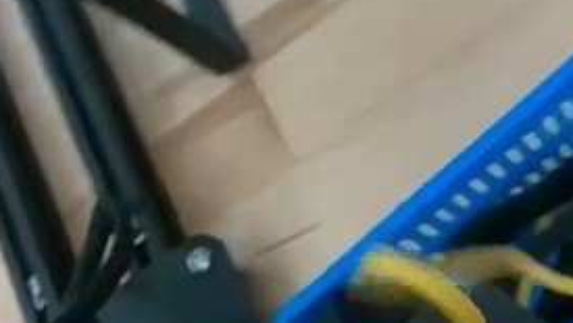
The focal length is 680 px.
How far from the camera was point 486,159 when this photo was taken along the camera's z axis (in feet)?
0.62

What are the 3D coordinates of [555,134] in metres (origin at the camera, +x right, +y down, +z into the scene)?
(0.083, -0.009, 0.199)

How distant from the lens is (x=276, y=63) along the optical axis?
29.1 centimetres

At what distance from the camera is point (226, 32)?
302 millimetres

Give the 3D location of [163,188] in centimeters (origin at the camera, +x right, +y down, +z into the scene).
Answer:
(-5.1, 1.2, 30.4)

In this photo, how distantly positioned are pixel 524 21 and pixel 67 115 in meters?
0.20

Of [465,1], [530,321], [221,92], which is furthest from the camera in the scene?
[221,92]

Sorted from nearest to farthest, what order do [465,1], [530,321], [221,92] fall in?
[530,321] < [465,1] < [221,92]

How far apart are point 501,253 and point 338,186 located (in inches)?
3.28

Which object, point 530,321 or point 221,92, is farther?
point 221,92

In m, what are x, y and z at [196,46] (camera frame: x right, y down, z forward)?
(-0.033, -0.043, 0.270)

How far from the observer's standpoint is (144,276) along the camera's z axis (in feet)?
0.89

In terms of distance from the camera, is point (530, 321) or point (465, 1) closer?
point (530, 321)

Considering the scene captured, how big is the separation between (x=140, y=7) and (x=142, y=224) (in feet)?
0.29

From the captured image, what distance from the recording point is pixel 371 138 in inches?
10.39

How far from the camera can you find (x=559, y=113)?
190mm

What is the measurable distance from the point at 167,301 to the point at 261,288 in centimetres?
3.6

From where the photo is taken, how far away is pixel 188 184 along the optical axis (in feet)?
0.99

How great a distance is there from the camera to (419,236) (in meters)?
0.20

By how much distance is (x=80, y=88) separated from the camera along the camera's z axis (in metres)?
0.31

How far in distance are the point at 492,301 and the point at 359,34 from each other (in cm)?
19.3
